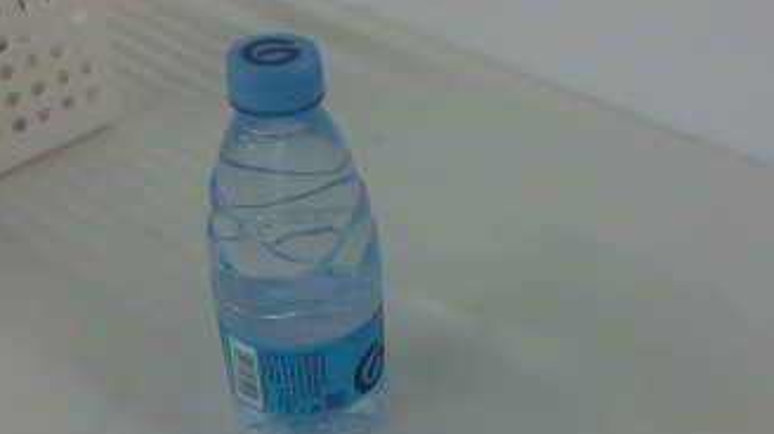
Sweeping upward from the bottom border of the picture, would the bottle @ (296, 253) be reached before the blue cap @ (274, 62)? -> yes
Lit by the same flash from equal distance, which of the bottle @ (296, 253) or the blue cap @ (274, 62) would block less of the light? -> the blue cap
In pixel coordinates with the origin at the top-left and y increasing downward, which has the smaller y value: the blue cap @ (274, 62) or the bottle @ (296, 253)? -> the blue cap
